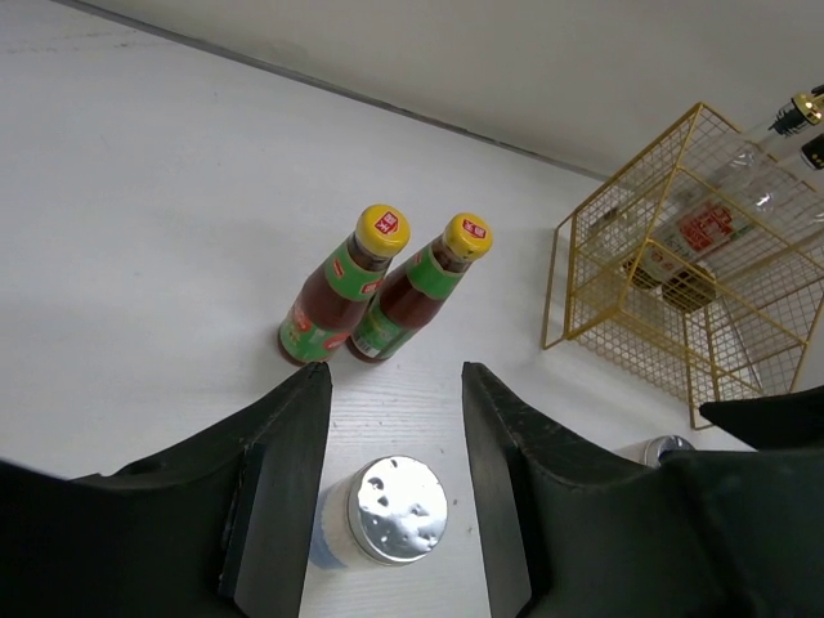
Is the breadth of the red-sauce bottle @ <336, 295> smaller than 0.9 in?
no
